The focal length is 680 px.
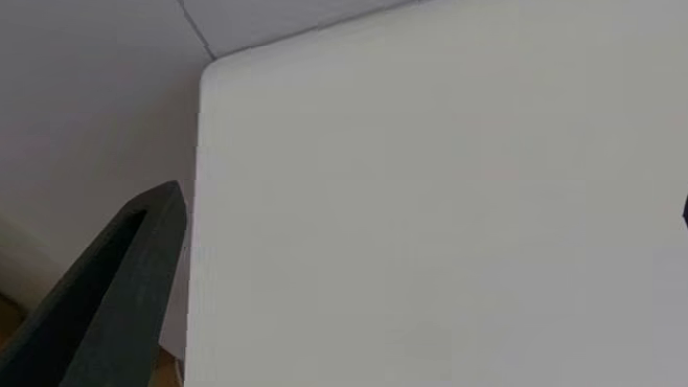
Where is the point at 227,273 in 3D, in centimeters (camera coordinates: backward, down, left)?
(-64.0, 7.6, 10.8)

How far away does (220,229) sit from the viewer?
2.216 ft

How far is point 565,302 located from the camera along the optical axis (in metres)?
0.525

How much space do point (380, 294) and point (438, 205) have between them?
0.333 ft

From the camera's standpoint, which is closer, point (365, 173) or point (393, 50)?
point (365, 173)

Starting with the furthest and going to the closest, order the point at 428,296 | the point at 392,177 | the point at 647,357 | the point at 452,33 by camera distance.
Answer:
1. the point at 452,33
2. the point at 392,177
3. the point at 428,296
4. the point at 647,357

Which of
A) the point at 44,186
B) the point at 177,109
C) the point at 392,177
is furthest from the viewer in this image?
the point at 44,186

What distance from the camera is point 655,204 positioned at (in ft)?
1.812

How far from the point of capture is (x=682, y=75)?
62.4 cm

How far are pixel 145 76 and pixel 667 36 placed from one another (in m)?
0.601

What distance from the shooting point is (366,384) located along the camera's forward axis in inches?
21.00

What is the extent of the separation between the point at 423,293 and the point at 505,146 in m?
0.169

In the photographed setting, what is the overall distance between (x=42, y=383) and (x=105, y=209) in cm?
102.2

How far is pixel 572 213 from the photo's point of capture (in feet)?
1.875

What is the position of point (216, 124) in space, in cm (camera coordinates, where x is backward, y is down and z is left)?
(-77.1, -7.5, 13.9)

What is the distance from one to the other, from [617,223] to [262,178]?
1.142 ft

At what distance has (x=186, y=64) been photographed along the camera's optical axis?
2.790 feet

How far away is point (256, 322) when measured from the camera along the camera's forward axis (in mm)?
598

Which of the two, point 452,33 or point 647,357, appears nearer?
point 647,357

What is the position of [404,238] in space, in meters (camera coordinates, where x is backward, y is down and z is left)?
(-0.606, 0.042, -0.055)

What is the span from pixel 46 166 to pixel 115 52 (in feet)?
0.786

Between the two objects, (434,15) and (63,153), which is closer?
(434,15)

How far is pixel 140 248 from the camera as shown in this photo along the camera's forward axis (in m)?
0.104
